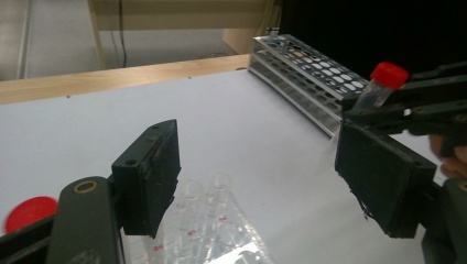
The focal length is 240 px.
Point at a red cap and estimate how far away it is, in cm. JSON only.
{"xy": [390, 75], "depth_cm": 16.4}
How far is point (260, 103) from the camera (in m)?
0.430
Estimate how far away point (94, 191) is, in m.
0.062
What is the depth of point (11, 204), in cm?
23.0
